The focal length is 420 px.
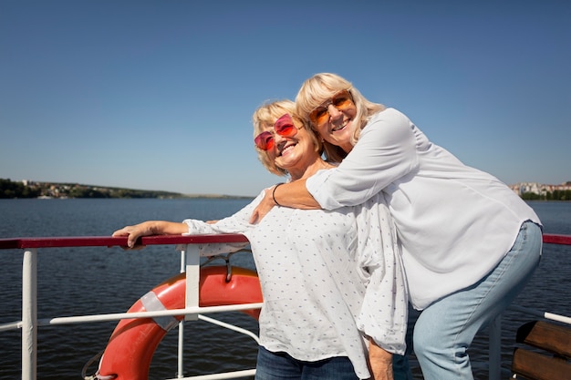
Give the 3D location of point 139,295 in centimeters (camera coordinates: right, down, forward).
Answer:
(-341, 247, 987)

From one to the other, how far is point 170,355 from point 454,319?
6.55m

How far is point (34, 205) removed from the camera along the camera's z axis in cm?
6838

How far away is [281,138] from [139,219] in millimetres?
40065

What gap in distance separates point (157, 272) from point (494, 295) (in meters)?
12.4

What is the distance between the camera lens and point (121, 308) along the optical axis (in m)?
8.88

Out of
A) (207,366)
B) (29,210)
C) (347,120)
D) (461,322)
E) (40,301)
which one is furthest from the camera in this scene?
(29,210)

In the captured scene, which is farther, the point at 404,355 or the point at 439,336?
the point at 404,355

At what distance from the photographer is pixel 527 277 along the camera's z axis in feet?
4.14

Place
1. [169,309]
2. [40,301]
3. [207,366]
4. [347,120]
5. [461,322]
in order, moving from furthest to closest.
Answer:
[40,301], [207,366], [169,309], [347,120], [461,322]

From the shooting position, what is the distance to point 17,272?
12656 millimetres

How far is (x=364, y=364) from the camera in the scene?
1.21 metres

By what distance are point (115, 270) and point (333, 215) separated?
13215 mm

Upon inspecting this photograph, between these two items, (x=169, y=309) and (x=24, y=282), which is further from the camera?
(x=169, y=309)

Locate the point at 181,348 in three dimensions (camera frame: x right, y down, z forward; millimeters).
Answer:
(-603, 916, 2443)

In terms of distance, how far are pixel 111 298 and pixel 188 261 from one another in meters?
9.23

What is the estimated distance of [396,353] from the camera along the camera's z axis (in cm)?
121

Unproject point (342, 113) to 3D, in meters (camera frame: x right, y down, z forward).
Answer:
(0.19, -0.26, 1.42)

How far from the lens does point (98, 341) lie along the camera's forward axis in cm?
738

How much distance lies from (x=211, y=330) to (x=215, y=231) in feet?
22.8

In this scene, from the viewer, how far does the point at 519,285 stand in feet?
4.11

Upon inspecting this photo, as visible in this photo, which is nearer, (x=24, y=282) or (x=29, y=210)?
(x=24, y=282)

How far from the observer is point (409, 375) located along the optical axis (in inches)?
58.3
